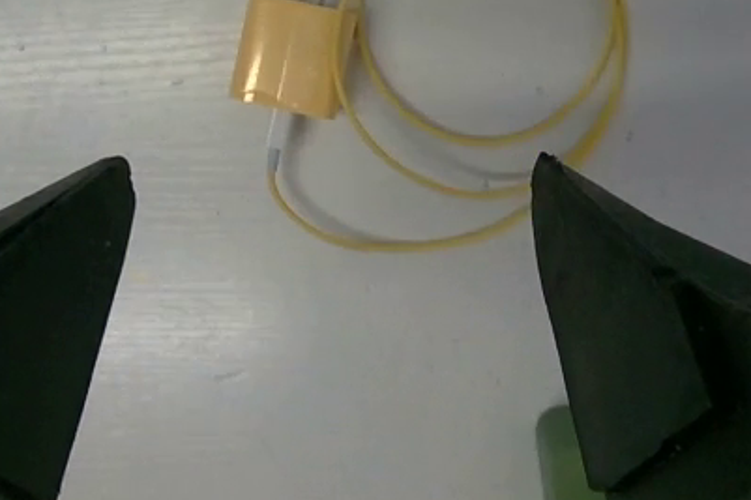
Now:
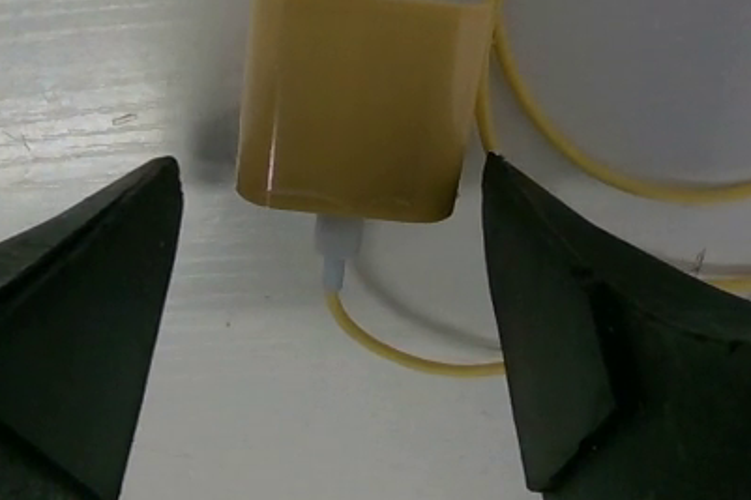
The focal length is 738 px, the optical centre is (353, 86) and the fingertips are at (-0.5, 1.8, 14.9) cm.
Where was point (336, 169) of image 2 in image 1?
[278, 83]
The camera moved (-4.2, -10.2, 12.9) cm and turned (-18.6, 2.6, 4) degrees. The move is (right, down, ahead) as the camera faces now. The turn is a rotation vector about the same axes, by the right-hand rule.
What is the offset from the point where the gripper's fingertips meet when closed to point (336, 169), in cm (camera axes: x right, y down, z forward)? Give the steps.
Match in image 1: (278, 83)
Lens distortion: small
With the camera's turn undone = (278, 83) rotated by (18.6, -2.6, -4) degrees = (230, -159)
Shift in y = -159 - 169 = -328 px
Pixels from centre = -159 - 86 = -245 px
Depth = (focal length · move down - pixels from centre · move ahead) / shift = (738 · (-10.2) - (-245) · 12.9) / (-328) = (-7527.6 - (-3160.5)) / (-328) = -4367.1 / (-328) = 13.3 cm
Right of the camera = (x - centre x) · depth / focal length = (336 - 353) · 13.3 / 738 = -0.3 cm
Down from the camera = (y - centre y) · depth / focal length = (169 - 86) · 13.3 / 738 = 1.5 cm
From the fingertips = (right, down, depth) - fingertips = (-0.3, 1.5, 13.3) - (-0.5, 1.8, 14.9) = (0.2, -0.3, -1.6) cm
If I closed now, would that point be between the fingertips? maybe
